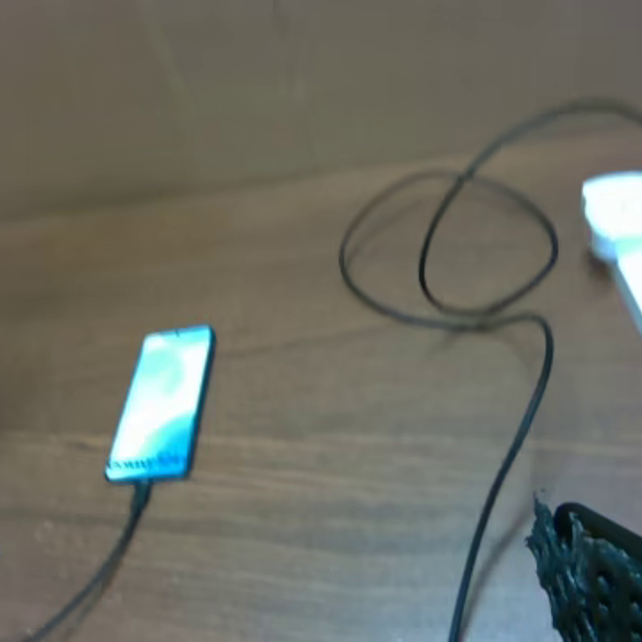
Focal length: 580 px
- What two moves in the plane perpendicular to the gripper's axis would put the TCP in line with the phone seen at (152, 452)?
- 9.7 centimetres to the left; 22.7 centimetres down.
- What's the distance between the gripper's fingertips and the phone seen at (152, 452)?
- About 40.1 centimetres.
